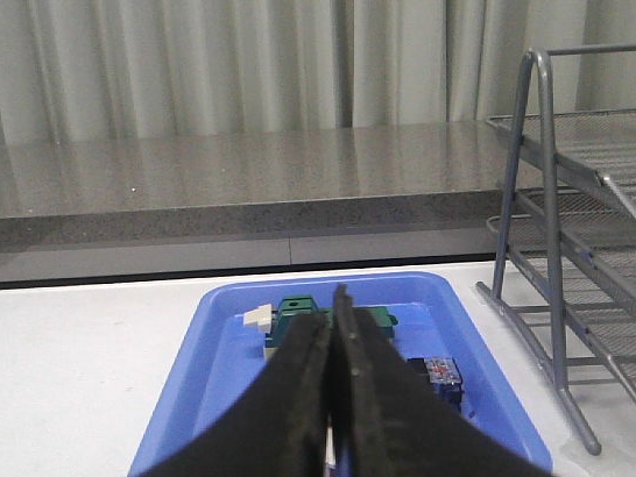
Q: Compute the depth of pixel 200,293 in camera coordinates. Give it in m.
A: ~0.696m
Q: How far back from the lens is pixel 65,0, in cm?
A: ~119.5cm
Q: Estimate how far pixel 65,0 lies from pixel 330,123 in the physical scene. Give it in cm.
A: ~61.0cm
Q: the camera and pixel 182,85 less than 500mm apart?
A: no
